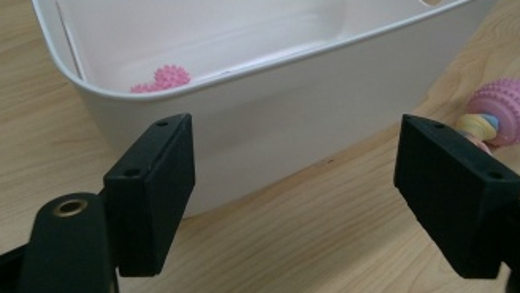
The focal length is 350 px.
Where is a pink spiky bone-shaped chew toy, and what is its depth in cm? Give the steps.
Pixel: (504, 117)
Endpoints: (497, 81), (518, 143)
Span in the image = √((518 − 497)² + (143 − 81)²) = 65 px
Actual span ≈ 5.2 cm
Distance = focal length × actual span ÷ span in the image = 350 × 5.2 ÷ 65 = 28.0 cm
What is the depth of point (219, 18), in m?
0.330
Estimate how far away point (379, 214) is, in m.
0.260
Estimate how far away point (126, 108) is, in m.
0.122
